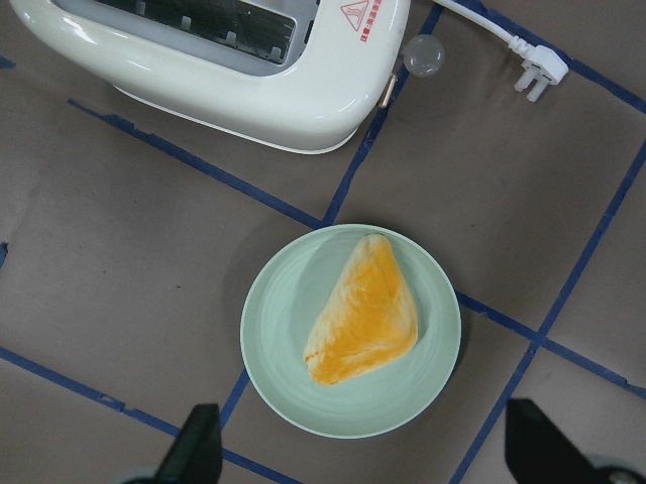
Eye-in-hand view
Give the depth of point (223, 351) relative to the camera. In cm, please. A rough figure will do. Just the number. 44
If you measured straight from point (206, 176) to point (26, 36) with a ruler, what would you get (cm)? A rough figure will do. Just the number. 19
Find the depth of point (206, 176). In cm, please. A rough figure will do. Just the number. 42
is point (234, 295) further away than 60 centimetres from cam No.
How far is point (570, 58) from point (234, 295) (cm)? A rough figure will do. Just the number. 38
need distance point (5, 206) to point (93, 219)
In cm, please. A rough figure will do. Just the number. 8
